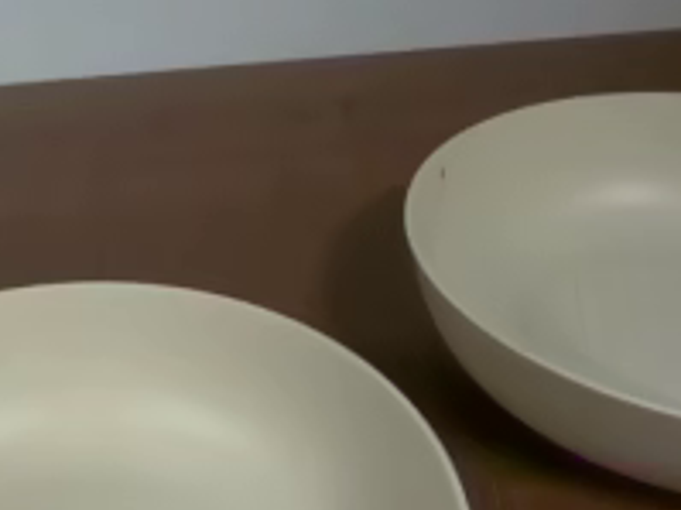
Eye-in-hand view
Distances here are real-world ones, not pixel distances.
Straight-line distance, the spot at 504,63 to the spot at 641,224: 7 in.
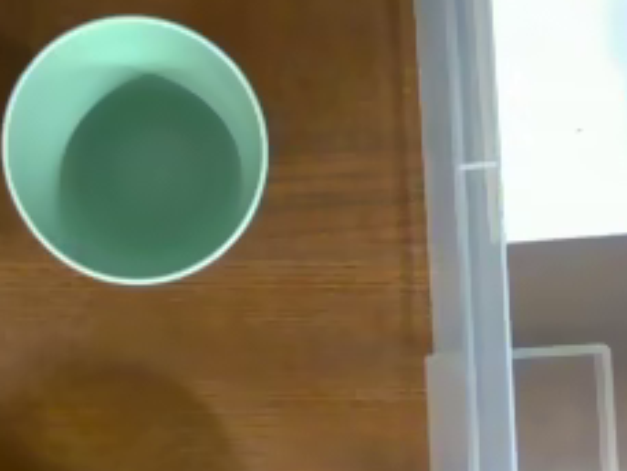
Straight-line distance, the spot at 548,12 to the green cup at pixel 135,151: 7 in.
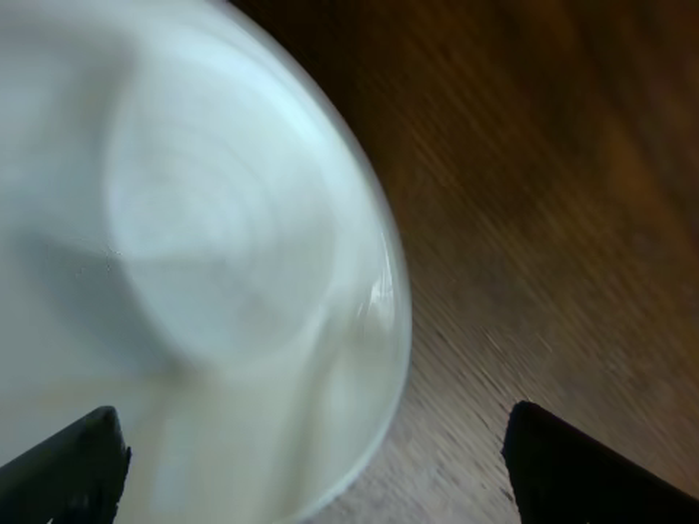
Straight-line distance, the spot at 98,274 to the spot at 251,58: 3 in.
